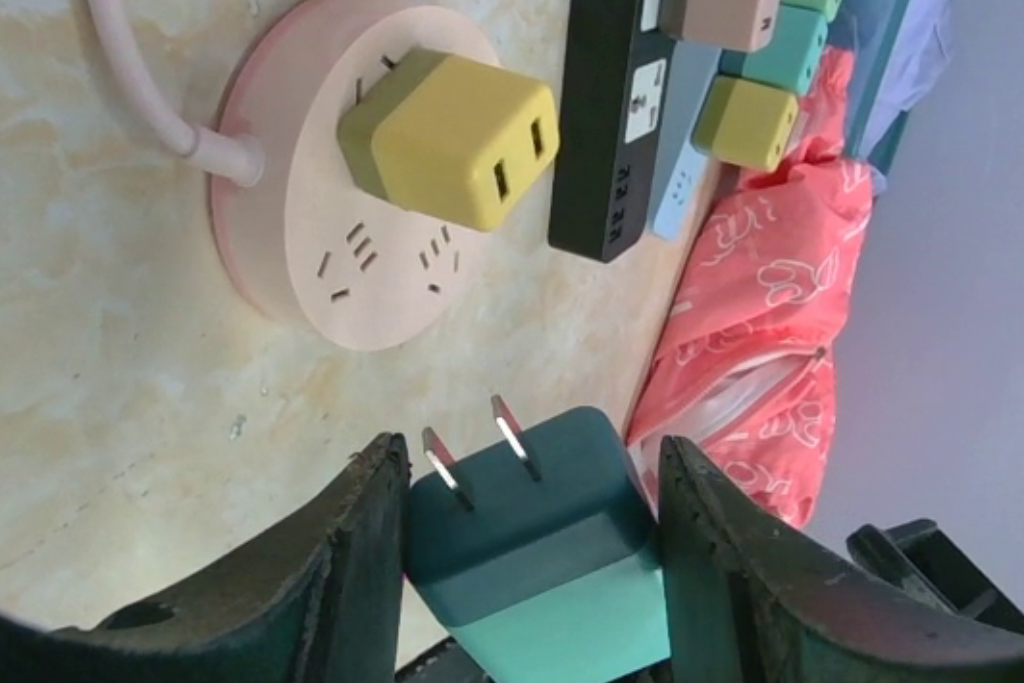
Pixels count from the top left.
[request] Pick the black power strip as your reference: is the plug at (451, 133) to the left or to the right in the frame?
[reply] Left.
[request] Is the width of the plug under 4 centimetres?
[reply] Nope.
